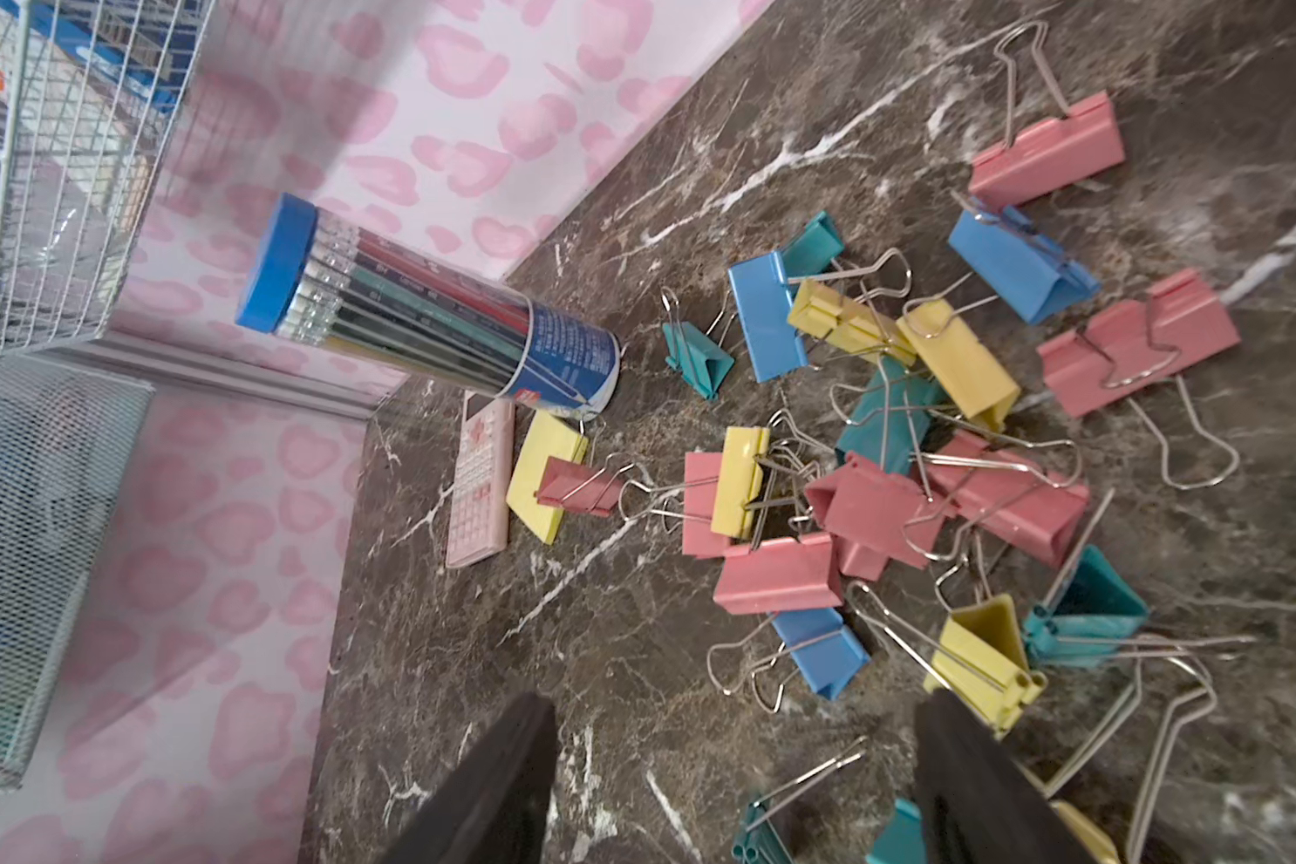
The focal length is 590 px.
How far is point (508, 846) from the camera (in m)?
0.077
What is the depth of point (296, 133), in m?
0.490
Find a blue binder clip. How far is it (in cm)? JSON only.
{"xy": [762, 294], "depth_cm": 26.6}
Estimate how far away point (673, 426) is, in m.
0.362
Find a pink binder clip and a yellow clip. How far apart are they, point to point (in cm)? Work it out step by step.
Pink binder clip: at (1065, 148), depth: about 21.9 cm
Yellow clip: at (978, 384), depth: about 21.3 cm
Difference across the image: about 9.0 cm
Depth difference = 21.9 - 21.3 = 0.6 cm
Total distance = sqrt(difference across the image^2 + depth difference^2) = sqrt(9.0^2 + 0.6^2) = 9.0 cm
